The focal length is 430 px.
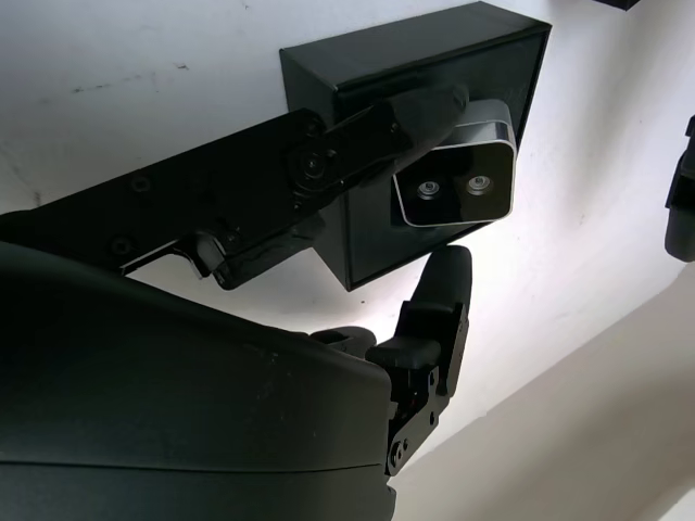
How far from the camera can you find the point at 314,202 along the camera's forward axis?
0.300ft

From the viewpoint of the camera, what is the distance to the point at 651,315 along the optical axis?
0.979 meters

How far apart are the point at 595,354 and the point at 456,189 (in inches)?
38.56

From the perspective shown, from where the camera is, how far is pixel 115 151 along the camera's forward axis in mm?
129

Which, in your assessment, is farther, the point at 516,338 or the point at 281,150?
the point at 516,338

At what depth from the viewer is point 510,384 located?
63.8 cm

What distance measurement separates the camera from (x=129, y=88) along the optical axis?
0.121 m

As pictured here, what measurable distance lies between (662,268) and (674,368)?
0.417 m

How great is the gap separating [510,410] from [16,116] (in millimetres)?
896

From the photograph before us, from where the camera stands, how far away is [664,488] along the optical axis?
0.759 metres

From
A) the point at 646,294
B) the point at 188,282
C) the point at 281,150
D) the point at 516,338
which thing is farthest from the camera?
the point at 646,294

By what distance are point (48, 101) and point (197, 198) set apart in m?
0.070

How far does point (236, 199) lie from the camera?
0.082m

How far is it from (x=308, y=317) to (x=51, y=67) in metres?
0.163

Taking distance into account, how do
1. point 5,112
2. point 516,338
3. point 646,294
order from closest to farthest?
point 5,112 < point 516,338 < point 646,294

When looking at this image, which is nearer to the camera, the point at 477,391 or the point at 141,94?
the point at 141,94

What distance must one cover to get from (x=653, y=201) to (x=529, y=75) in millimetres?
368

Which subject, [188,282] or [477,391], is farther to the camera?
[477,391]

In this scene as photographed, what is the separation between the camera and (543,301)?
1.488 ft

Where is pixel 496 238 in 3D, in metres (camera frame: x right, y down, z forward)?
(0.098, -0.016, 0.299)

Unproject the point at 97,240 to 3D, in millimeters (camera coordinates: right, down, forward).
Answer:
(-43, -3, 70)

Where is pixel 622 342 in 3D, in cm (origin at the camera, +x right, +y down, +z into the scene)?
(60.8, 18.5, 96.9)

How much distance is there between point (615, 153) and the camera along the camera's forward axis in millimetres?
314
